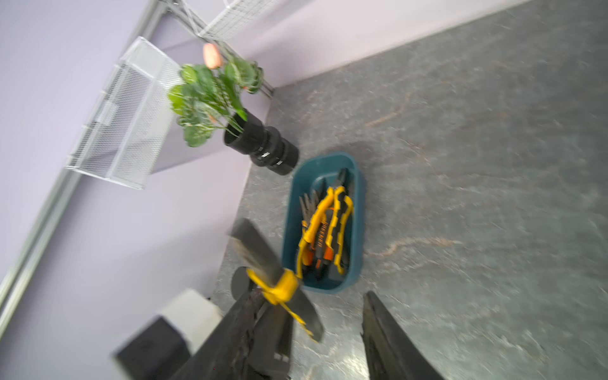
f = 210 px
pick one, left or right: which side of the dark teal storage box @ (324,167) is the leafy plant on in the picture?
A) left
B) right
Answer:
A
For the leafy plant to reach the dark teal storage box @ (324,167), which vertical direction in the image does it need to move?
A) up
B) down
Answer:
B
Is a 50 cm forward movement of the gripper going to overshoot the dark teal storage box @ (324,167) with the fingertips?
A) No
B) Yes
Answer:
B
